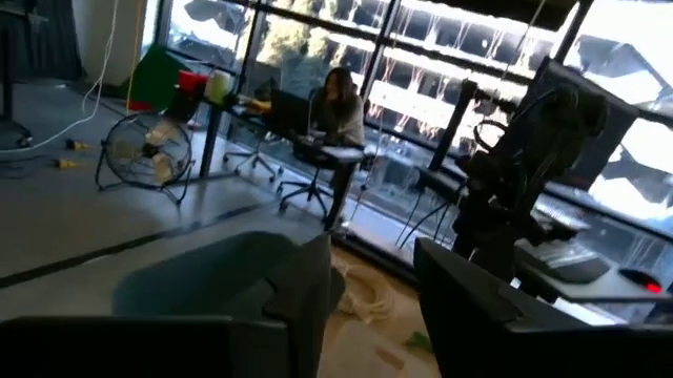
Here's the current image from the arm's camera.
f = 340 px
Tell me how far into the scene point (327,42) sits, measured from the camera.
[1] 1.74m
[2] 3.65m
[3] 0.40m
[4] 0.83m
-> 2
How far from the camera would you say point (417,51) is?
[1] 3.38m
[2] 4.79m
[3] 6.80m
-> 1
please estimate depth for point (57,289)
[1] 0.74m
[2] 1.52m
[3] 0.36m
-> 2
